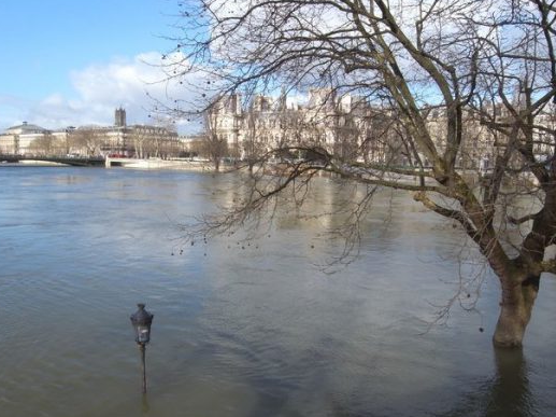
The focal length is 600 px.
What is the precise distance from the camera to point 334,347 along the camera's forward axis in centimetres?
914

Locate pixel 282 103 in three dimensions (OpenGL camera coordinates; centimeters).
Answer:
(6, 133, -765)

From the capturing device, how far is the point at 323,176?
8936 millimetres

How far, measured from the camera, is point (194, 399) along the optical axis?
7.27m

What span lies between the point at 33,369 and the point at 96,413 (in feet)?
5.66

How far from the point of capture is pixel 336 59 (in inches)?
288

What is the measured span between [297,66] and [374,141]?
1.37 meters

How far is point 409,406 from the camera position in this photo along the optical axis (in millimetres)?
7235

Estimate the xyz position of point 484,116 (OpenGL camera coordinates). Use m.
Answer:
(2.66, 1.18, -7.63)

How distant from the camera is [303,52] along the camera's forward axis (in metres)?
7.35

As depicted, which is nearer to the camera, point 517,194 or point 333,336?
point 517,194

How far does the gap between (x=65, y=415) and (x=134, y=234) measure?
14.1m

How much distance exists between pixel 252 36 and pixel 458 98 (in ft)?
8.61

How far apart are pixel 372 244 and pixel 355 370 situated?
11.1m

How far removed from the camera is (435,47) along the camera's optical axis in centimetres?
819

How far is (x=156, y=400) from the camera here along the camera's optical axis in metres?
7.22

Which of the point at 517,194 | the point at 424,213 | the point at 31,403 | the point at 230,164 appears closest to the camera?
the point at 517,194

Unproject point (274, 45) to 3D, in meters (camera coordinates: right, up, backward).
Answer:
(-0.04, 1.99, -7.34)

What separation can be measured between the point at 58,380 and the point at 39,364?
26.1 inches

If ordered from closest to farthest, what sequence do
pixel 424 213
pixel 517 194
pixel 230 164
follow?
pixel 517 194
pixel 230 164
pixel 424 213

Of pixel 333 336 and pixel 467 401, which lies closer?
pixel 467 401

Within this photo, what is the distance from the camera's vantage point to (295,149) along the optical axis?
7527mm

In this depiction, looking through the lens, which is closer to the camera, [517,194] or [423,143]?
[517,194]
